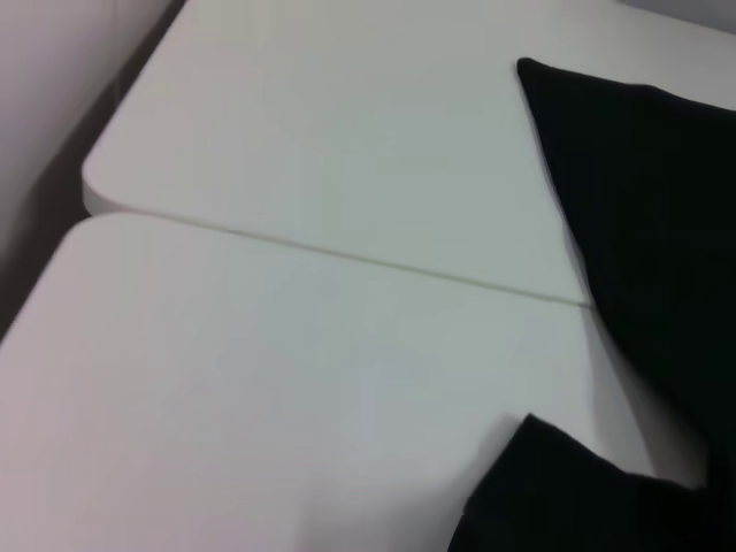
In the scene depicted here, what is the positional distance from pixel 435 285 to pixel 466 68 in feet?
0.886

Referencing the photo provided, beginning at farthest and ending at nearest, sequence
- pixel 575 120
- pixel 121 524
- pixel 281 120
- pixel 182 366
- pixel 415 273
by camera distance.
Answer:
pixel 575 120
pixel 281 120
pixel 415 273
pixel 182 366
pixel 121 524

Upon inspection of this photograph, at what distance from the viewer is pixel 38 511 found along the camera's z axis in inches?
8.59

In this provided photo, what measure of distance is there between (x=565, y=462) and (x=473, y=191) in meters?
0.192

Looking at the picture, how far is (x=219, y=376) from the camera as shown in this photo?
273 millimetres

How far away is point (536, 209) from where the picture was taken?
0.418m

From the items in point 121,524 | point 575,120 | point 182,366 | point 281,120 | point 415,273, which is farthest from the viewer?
point 575,120

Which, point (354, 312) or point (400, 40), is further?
point (400, 40)

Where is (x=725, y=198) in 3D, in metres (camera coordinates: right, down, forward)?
(0.247, -0.055, 0.479)

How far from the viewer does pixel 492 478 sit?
0.263 m

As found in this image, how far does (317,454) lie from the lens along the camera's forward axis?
0.256 m

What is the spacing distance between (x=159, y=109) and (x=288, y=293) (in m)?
0.158

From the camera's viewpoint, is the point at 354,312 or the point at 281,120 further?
the point at 281,120

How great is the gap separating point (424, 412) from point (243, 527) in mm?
88

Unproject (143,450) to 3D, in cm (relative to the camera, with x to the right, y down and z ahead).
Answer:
(-7.4, 5.8, 24.2)

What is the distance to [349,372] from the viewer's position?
0.950 feet

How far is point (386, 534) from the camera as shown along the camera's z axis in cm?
23.9

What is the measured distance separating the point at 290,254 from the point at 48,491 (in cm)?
15.3

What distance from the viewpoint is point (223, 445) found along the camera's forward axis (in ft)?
0.821

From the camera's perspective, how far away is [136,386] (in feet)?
0.854

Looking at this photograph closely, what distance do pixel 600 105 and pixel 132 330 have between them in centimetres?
41.0

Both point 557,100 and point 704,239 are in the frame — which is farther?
point 557,100

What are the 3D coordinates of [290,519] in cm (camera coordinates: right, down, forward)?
(-2.3, 8.0, 23.5)
